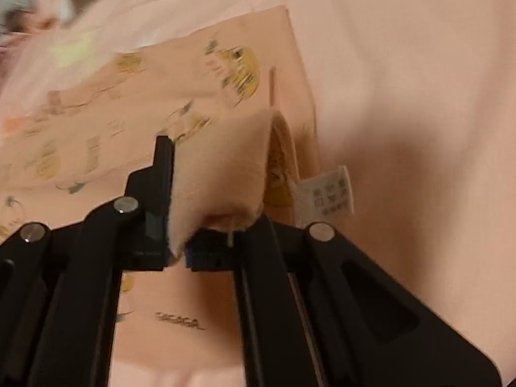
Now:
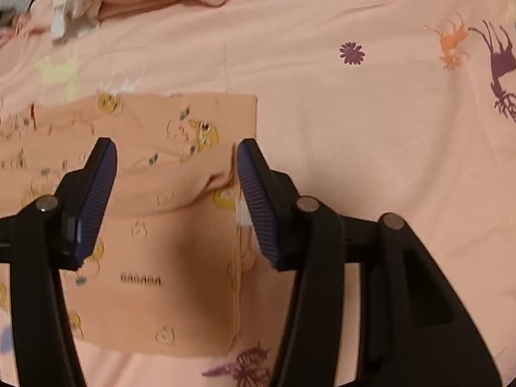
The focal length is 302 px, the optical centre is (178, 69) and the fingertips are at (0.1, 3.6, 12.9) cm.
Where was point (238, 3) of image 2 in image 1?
out of view
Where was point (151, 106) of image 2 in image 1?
[173, 51]
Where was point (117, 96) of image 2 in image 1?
[137, 52]
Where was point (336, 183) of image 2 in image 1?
[404, 74]
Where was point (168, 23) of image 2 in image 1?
out of view
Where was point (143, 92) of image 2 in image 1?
[163, 40]
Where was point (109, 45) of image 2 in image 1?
[119, 7]
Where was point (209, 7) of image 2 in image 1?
out of view
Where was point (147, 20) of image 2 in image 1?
out of view
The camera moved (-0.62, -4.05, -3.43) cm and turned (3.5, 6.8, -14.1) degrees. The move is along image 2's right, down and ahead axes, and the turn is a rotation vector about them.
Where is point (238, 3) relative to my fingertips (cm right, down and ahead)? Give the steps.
Same point in image 1: out of view, so can't triangulate
Estimated depth ≈ 33.1 cm
Right of the camera ≈ 6.7 cm
Down from the camera ≈ -7.5 cm
Offset = (right, down, depth) - fingertips = (6.7, -7.5, 33.1) - (0.1, 3.6, 12.9) = (6.6, -11.1, 20.2) cm
Is that point where the fingertips would close? no
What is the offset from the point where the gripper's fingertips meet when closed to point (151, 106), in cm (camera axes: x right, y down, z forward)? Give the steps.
Same point in image 1: (173, 51)
Lens distortion: small
With the camera's turn undone = (173, 51) rotated by (-3.5, -6.8, 14.1) degrees = (140, 64)
Disparity in y = 64 - 106 = -42 px
Pixels from centre = 64 - 69 = -5 px
Depth = (focal length · move down - pixels from centre · move ahead) / disparity = (302 · (-4.05) - (-5) · (-3.43)) / (-42) = (-1223.1 - 17.15) / (-42) = -1240.25 / (-42) = 29.5 cm
Right of the camera = (x - centre x) · depth / focal length = (151 - 178) · 29.5 / 302 = -2.6 cm
Down from the camera = (y - centre y) · depth / focal length = (106 - 69) · 29.5 / 302 = 3.6 cm
Offset = (right, down, depth) - fingertips = (-2.6, 3.6, 29.5) - (0.1, 3.6, 12.9) = (-2.7, 0.0, 16.6) cm
Is that point where the fingertips would close? no
